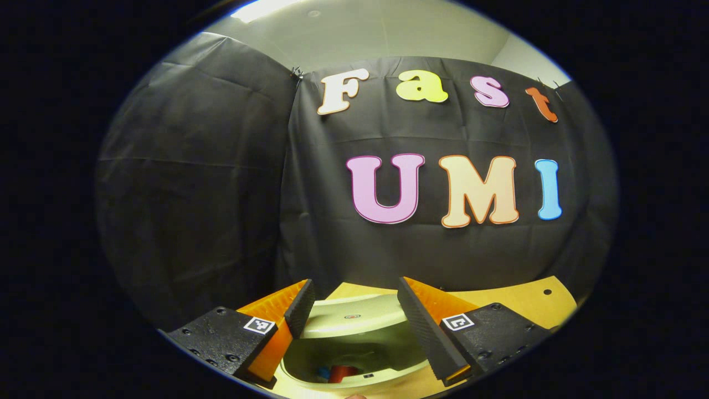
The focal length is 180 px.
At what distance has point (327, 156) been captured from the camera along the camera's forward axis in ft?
2.375

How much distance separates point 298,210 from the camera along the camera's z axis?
77.7cm

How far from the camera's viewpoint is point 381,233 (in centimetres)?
65.2

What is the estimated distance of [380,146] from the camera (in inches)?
25.39

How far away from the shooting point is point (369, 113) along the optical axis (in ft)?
2.150

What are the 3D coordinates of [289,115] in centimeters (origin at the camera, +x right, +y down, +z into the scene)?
(-33.1, -50.0, 75.8)

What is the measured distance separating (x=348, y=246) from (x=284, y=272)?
40.1 centimetres

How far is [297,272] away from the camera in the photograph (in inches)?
32.18

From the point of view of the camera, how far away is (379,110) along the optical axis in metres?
0.642

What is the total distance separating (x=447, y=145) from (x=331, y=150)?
0.472 meters

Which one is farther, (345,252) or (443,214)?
(345,252)

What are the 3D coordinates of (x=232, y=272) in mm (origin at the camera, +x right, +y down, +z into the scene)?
(-454, 300, 484)

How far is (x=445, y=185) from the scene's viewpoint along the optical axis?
56.8 centimetres

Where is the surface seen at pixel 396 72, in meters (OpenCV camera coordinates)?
(0.201, -0.698, 0.605)

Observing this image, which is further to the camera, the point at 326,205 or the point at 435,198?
the point at 326,205

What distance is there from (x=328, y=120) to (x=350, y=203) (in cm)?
44.0

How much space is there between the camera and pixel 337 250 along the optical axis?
727mm

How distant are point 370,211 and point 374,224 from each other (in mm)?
56

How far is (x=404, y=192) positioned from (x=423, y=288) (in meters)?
0.526

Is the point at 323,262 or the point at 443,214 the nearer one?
the point at 443,214

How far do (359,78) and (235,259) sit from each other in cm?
105.4
